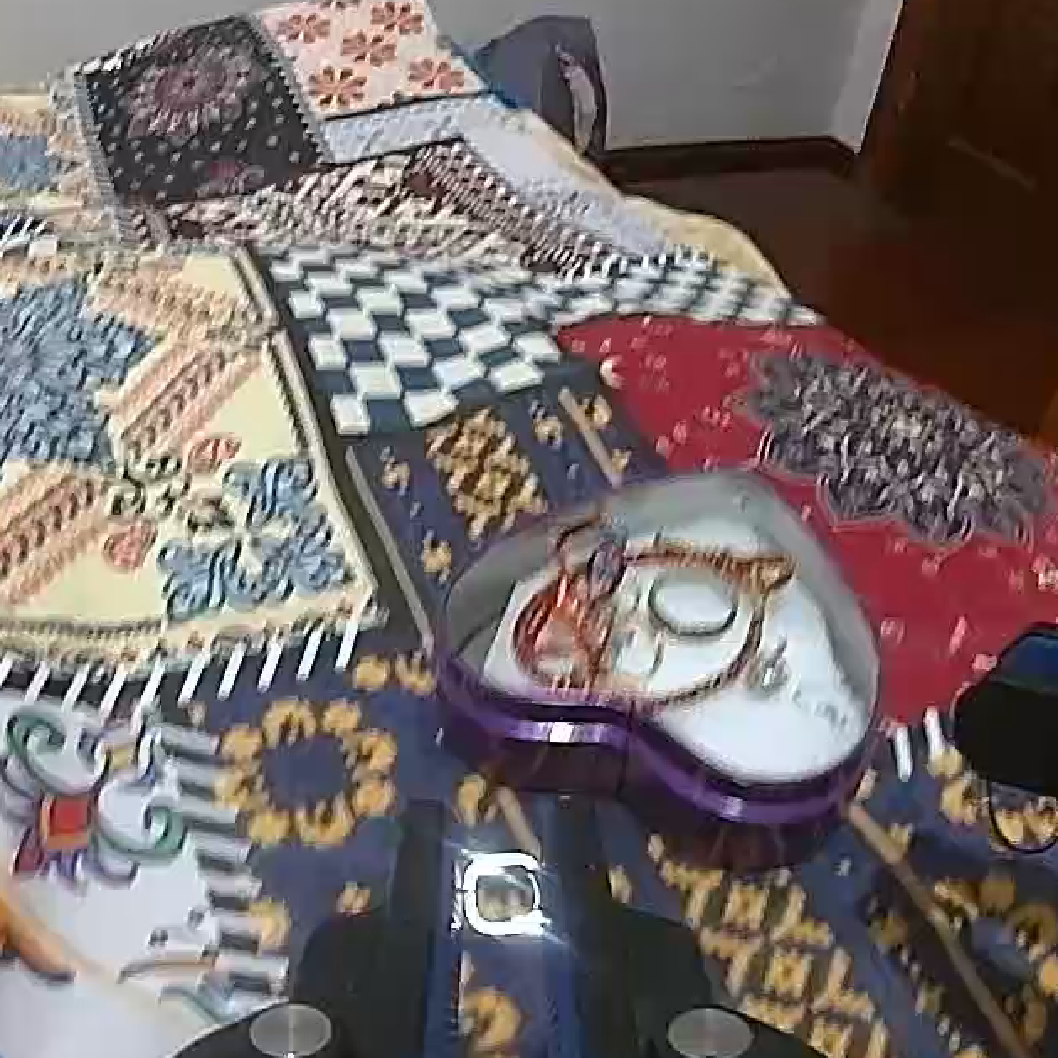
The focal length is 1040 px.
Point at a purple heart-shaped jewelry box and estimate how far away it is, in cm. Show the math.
Pixel: (668, 648)
Edges: (468, 567), (877, 722)
Span in the image = sqrt((877 - 468)**2 + (722 - 567)**2) = 437 px
Physical span ~ 9.8 cm
Depth = focal length * physical span / span in the image = 1040 * 9.8 / 437 = 23.3 cm
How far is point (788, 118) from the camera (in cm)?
200.1
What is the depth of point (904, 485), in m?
0.308
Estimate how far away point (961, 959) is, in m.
0.196
